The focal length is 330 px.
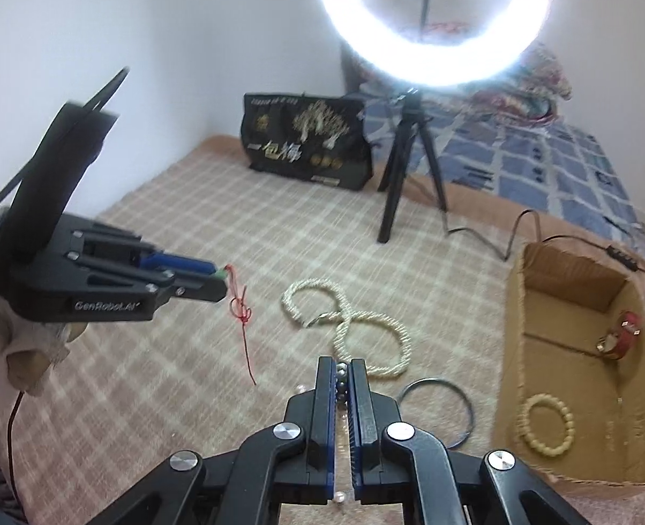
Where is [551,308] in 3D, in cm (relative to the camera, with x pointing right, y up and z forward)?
(27.0, -5.1, 31.8)

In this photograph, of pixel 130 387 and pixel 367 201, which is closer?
pixel 130 387

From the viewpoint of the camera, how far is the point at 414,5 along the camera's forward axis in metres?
1.145

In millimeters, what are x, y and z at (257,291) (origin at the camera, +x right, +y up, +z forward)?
(-73, -33, 365)

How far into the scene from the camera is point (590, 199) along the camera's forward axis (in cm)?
56.5

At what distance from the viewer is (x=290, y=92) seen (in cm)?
89.9

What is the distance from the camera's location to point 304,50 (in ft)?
2.840

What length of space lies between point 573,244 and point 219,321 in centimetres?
52.0

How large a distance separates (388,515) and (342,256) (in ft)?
0.961

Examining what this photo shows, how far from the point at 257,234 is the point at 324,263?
0.359 feet

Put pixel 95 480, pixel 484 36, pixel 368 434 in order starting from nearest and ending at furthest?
pixel 368 434 < pixel 95 480 < pixel 484 36

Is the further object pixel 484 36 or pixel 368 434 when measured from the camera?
pixel 484 36

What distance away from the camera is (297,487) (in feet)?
0.198

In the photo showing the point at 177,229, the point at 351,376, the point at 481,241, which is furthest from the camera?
the point at 177,229

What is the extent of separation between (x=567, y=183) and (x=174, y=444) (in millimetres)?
879

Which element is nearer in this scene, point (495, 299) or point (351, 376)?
point (351, 376)

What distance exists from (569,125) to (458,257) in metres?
1.304

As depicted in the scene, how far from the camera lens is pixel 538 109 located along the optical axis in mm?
816

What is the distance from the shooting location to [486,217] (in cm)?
46.5

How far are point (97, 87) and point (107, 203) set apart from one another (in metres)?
0.229

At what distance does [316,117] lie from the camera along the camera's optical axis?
1.603ft

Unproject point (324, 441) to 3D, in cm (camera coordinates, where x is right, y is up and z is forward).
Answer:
(0.0, -4.4, 7.3)

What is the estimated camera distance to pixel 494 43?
24.8 cm
